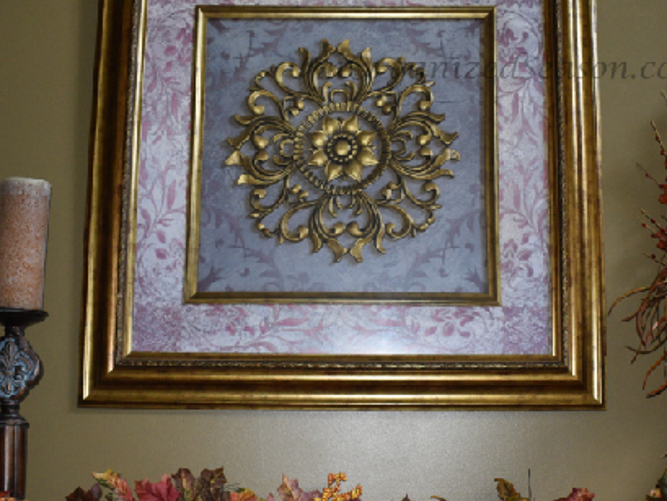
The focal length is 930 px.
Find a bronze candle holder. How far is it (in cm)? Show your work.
Pixel: (10, 394)
Opposite edges: (7, 492), (13, 307)
Apparent span = sqrt((13 - 7)^2 + (492 - 307)^2) = 185 px
Actual span ≈ 27.8 cm
Depth = focal length * actual span / apparent span = 930 * 27.8 / 185 = 139.8 cm
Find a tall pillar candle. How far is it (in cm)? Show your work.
Pixel: (22, 245)
Opposite edges: (17, 307), (26, 180)
Apparent span = sqrt((26 - 17)^2 + (307 - 180)^2) = 127 px
Actual span ≈ 19.4 cm
Depth = focal length * actual span / apparent span = 930 * 19.4 / 127 = 142.1 cm
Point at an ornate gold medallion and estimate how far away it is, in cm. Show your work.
Pixel: (341, 150)
Opposite edges: (229, 139), (457, 159)
Apparent span = sqrt((457 - 229)^2 + (159 - 139)^2) = 229 px
Actual span ≈ 39.0 cm
Depth = focal length * actual span / apparent span = 930 * 39.0 / 229 = 158.4 cm
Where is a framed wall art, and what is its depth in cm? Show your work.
Pixel: (344, 167)
Opposite edges: (90, 196), (594, 137)
Apparent span = sqrt((594 - 90)^2 + (196 - 137)^2) = 507 px
Actual span ≈ 86.1 cm
Depth = focal length * actual span / apparent span = 930 * 86.1 / 507 = 157.9 cm
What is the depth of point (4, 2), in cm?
165.8
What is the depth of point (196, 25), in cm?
162.6
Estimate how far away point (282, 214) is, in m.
1.569
